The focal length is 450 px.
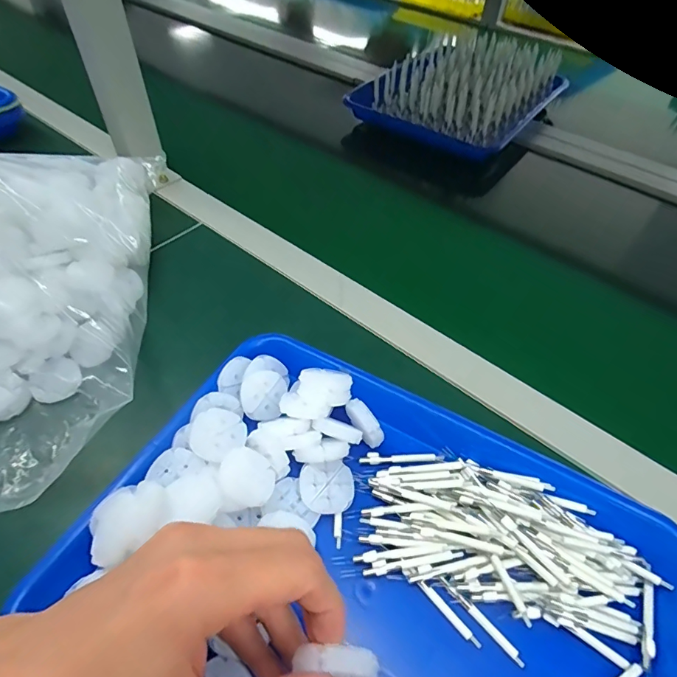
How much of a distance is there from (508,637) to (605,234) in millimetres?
1487

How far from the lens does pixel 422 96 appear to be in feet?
2.031

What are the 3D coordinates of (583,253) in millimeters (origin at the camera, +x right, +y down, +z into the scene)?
(814, -283, 1492)

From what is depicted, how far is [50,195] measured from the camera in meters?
0.395

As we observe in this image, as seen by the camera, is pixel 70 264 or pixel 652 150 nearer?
pixel 70 264

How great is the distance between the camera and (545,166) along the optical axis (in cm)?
129.1

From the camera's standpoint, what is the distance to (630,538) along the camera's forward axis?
0.275 m

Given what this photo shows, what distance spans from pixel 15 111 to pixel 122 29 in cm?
29.7

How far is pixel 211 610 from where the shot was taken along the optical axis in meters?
0.156

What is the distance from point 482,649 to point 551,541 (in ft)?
0.233

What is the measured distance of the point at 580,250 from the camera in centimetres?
149.0

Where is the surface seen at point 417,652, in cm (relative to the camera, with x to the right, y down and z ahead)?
(4.4, 17.4, 24.9)

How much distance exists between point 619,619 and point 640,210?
56.71 inches

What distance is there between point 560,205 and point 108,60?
130.5 cm

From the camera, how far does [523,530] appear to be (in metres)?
0.273

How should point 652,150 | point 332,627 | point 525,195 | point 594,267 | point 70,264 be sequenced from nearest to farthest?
1. point 332,627
2. point 70,264
3. point 652,150
4. point 525,195
5. point 594,267

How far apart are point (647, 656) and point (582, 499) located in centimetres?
8.2

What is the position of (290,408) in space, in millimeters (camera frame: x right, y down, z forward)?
(-32, 47, 306)

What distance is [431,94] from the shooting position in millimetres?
612

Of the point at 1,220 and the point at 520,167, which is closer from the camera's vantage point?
the point at 1,220

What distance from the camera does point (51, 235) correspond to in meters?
0.390

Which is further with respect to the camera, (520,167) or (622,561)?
(520,167)

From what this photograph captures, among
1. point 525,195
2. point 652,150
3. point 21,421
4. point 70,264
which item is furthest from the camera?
point 525,195
